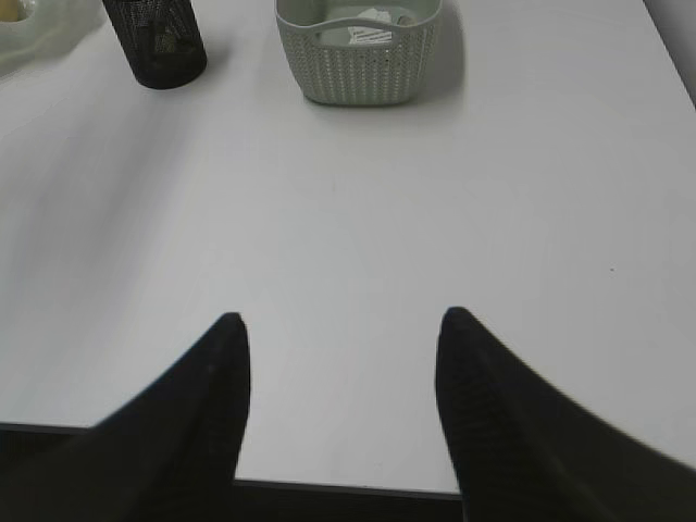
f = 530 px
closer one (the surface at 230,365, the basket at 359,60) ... the surface at 230,365
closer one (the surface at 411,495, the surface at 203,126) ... the surface at 411,495
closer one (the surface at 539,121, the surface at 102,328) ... the surface at 102,328
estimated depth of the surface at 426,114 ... 20.1 inches
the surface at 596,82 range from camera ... 20.7 inches
